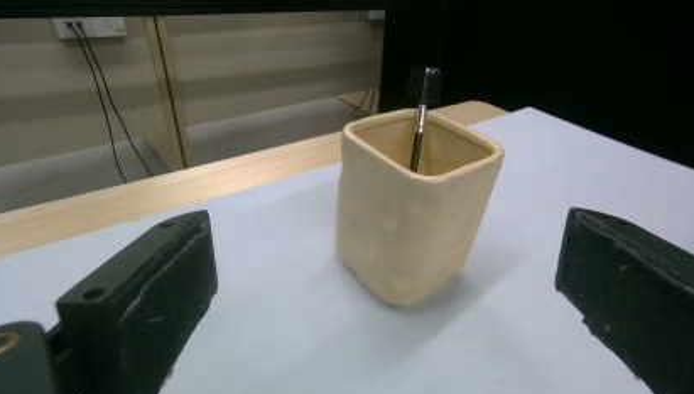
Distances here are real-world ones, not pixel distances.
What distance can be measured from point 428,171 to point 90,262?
0.258 m

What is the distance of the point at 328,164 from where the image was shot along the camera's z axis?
446 mm

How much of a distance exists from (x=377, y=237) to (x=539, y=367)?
129 mm

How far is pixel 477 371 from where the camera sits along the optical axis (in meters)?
0.219

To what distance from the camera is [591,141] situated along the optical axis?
51.7 centimetres

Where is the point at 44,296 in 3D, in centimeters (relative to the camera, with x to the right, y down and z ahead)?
(-19.8, 6.5, 23.9)

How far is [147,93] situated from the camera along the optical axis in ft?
4.028

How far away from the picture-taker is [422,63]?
4.642 feet

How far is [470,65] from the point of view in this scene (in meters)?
1.305

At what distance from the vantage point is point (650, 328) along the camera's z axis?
0.067 meters

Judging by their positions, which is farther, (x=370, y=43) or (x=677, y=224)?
(x=370, y=43)

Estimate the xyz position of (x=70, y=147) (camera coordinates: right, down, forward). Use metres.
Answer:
(-0.875, -0.154, 1.156)

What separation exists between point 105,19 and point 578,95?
1354mm

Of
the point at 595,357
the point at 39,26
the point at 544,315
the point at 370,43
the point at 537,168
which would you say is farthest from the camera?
the point at 370,43

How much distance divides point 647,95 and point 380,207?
3.275 feet

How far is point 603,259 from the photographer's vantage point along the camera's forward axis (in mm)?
78

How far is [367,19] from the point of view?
1.632m

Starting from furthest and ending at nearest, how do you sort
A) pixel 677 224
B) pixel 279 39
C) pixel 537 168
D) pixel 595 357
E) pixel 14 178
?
pixel 279 39 > pixel 14 178 > pixel 537 168 > pixel 677 224 > pixel 595 357

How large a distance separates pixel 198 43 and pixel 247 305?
4.119 feet

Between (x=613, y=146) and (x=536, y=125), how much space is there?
105mm

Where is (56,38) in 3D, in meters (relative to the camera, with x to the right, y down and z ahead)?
(-0.802, -0.438, 1.014)

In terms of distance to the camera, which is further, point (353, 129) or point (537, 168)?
point (537, 168)

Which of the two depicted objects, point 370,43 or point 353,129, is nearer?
point 353,129
